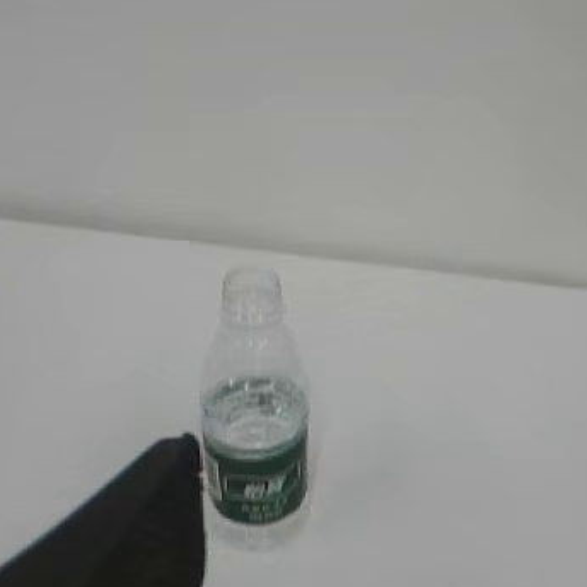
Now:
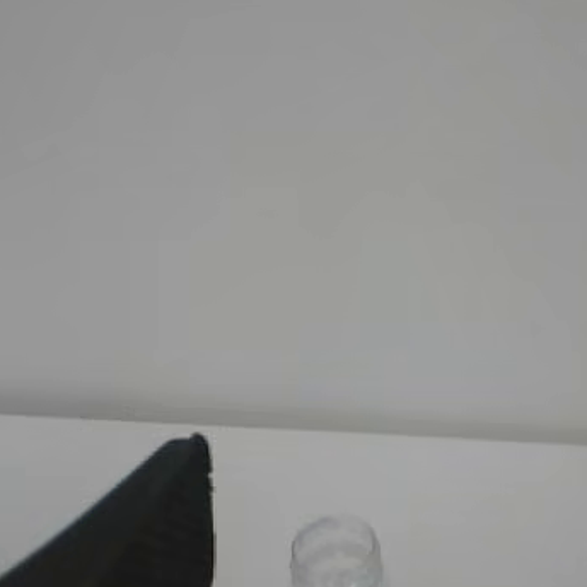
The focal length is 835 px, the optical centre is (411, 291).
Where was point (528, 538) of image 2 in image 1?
[388, 339]
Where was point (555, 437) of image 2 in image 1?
[418, 272]
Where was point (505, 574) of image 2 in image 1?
[368, 361]
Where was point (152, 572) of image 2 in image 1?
on the gripper
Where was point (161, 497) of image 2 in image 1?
on the gripper
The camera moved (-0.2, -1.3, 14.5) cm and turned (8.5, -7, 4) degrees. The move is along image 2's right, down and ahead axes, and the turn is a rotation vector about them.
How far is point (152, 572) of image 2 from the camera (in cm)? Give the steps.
Match in image 1: it moves with the camera, so can't triangulate
Depth by eye ≈ 9.4 cm
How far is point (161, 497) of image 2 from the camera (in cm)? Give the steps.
Match in image 1: it moves with the camera, so can't triangulate
Depth by eye ≈ 9.8 cm
